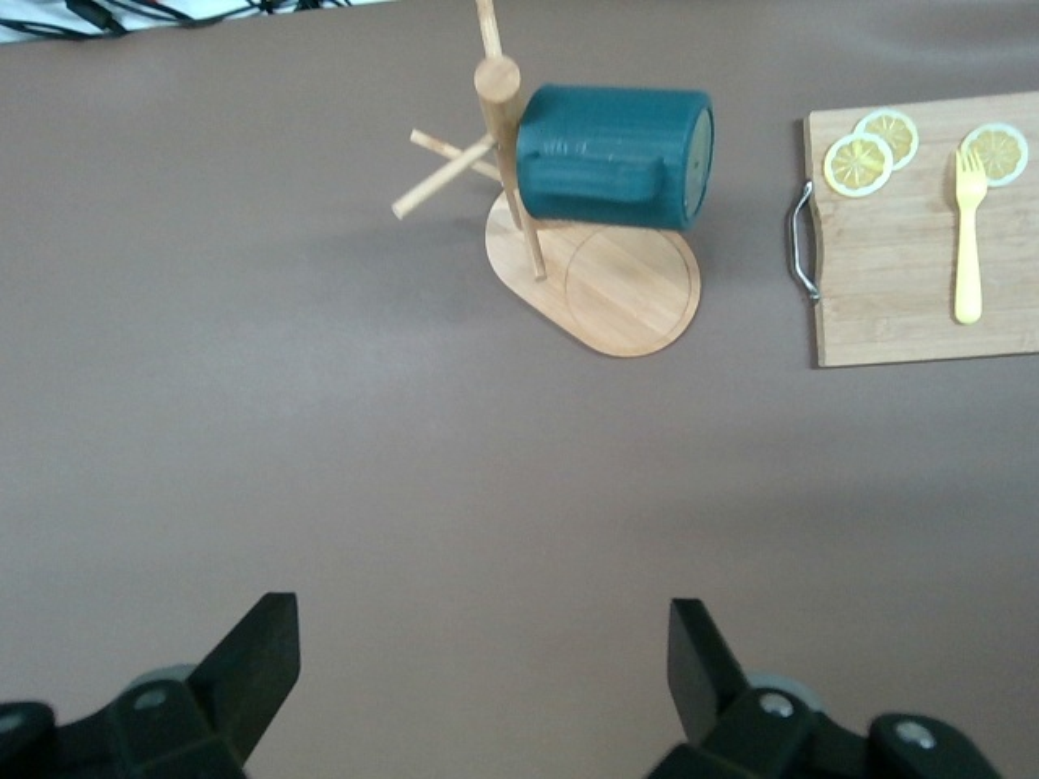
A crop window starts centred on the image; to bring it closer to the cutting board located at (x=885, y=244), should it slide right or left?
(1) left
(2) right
2
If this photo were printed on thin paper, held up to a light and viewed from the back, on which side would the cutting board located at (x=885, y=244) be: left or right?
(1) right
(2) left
2
